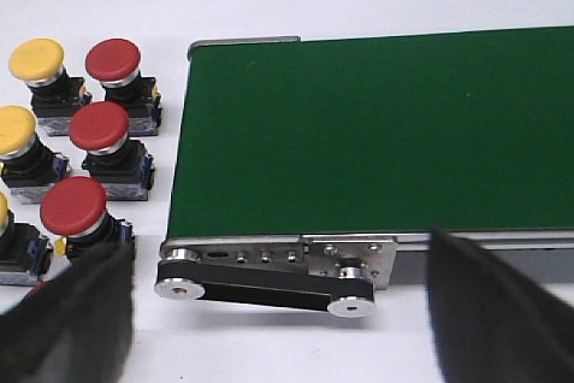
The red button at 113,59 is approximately 3.7 centimetres in width.
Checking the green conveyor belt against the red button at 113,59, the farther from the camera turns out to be the red button.
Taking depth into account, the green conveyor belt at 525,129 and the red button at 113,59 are 27.0 centimetres apart.
